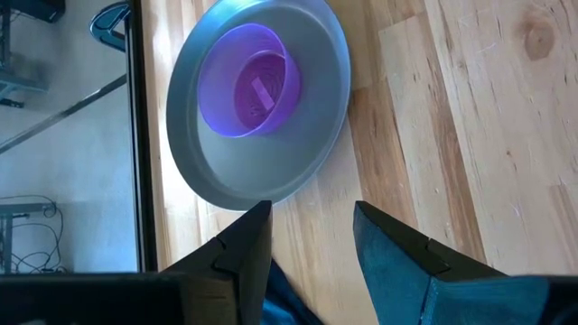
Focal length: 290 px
Input: Depth-wise, which is further back, the plate seen at (x=269, y=171) or the surface at (x=444, y=202)?
Output: plate seen at (x=269, y=171)
Input: Looking at this photo, what's the depth of the surface at (x=492, y=103)? Use mm. Number only.
Output: 230
Input: How far is the surface at (x=546, y=42) from me, looking through this camera? Use mm. Number only.
Output: 216
Input: So is the surface at (x=5, y=113) further from the camera than 2000 mm, would you say? Return a boolean.
Output: true
Input: What's the z-distance of the surface at (x=45, y=190) from the camera? Use mm. Number only.
Output: 2643
Input: Is the surface at (x=76, y=97) out past 1000 mm from the camera? Return a boolean.
Output: true
Input: What's the z-distance of the surface at (x=118, y=287) from the camera? Use mm. Number only.
Output: 35
